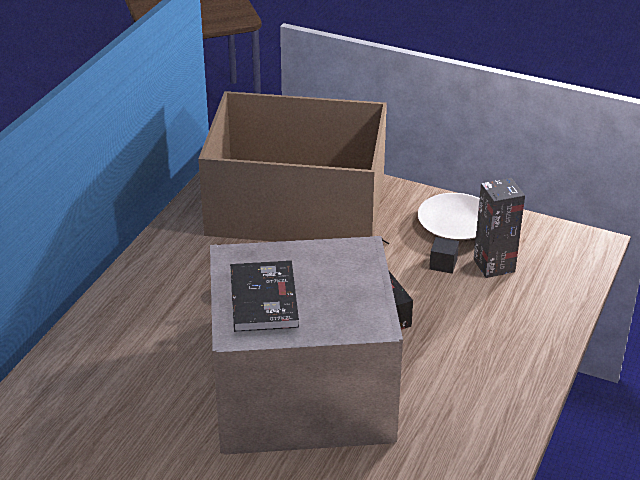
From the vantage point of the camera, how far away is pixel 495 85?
3.16 meters

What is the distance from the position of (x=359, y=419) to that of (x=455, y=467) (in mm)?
204

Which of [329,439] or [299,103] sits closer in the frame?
[329,439]

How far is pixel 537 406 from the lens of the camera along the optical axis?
241.1 cm

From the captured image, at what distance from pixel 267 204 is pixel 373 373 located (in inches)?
27.01

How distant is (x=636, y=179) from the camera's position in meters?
3.14

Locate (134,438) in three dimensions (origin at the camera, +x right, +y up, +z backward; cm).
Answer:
(-36.1, -38.7, -234.3)

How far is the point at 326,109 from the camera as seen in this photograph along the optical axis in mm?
2940

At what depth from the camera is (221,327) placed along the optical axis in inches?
86.56

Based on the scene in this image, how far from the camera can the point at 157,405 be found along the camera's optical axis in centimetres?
241.4

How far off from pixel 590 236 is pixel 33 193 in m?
1.29

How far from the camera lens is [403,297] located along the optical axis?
100.80 inches

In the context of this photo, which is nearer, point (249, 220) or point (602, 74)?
point (249, 220)

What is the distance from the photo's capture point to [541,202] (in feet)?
10.85

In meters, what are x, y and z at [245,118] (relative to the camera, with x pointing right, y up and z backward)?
(-0.185, 0.302, -2.988)

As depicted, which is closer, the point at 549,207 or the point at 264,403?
the point at 264,403

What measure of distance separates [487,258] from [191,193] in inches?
30.40
